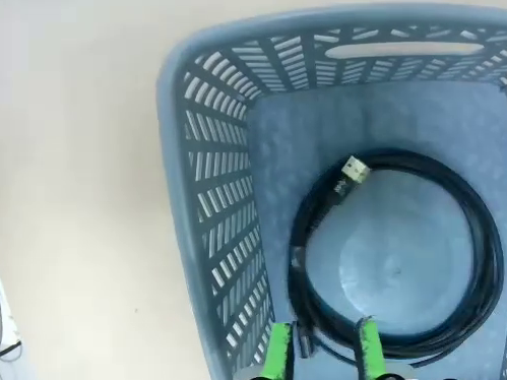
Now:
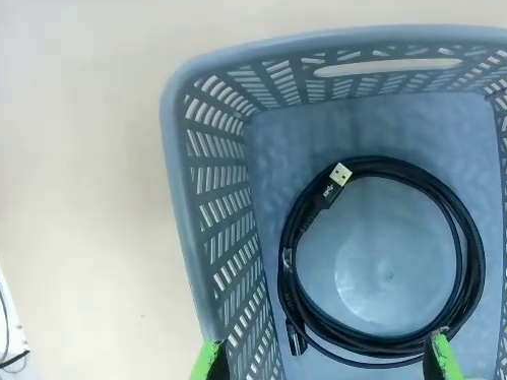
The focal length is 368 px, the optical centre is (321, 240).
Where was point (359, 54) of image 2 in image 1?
[376, 33]
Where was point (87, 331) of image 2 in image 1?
[80, 324]
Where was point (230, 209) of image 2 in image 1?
[231, 199]
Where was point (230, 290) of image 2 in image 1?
[229, 285]
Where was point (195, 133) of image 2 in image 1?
[195, 115]
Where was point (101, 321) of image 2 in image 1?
[94, 314]
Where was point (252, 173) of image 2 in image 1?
[254, 160]
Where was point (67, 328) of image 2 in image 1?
[59, 321]
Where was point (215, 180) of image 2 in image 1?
[216, 166]
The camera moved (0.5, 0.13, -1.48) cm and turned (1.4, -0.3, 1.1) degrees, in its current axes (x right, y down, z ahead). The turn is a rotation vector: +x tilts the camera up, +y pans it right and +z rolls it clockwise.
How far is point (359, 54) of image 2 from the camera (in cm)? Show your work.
Same point in image 1: (376, 33)
Lens distortion: too large to triangulate
Estimated depth ≈ 15.5 cm
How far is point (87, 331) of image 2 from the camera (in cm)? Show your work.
Same point in image 1: (80, 324)
Lens distortion: too large to triangulate
Estimated depth ≈ 30.9 cm
